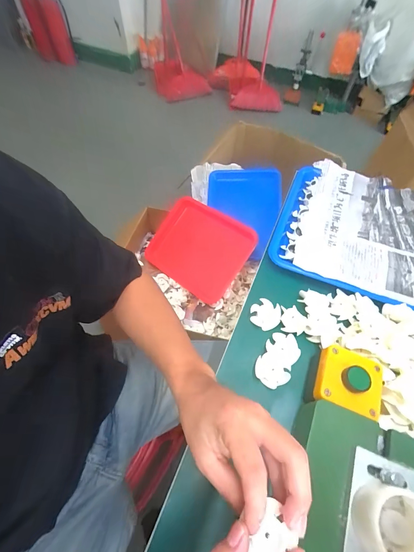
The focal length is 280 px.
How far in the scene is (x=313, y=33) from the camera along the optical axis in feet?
5.694

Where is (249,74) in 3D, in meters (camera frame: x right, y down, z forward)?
(0.363, -1.703, 2.326)

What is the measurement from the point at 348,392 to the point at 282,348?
9.5 centimetres

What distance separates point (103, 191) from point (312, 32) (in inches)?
66.30

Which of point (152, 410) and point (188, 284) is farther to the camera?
point (188, 284)

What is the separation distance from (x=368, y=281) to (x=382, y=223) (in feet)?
0.412

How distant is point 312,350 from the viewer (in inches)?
15.27

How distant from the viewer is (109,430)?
1.417 ft

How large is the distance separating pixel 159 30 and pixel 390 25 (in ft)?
5.027

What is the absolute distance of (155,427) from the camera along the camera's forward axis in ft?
1.722

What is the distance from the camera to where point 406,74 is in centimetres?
174.9

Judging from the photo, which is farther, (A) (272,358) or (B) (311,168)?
(B) (311,168)

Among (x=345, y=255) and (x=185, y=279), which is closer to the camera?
(x=345, y=255)

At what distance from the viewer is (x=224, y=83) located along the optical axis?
241.0 cm

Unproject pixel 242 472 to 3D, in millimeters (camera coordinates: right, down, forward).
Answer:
(26, 144, 203)

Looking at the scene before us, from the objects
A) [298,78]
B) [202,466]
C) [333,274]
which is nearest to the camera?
[202,466]

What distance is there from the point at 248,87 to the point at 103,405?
2.391 metres

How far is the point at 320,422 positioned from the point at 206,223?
28.71 inches

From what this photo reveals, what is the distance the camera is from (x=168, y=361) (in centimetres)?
31.0

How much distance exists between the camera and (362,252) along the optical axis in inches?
17.62

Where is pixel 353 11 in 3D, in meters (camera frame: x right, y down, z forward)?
(0.890, -1.609, 1.680)

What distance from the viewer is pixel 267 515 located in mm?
217

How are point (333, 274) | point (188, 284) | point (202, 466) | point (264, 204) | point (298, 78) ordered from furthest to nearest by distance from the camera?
point (298, 78) → point (264, 204) → point (188, 284) → point (333, 274) → point (202, 466)
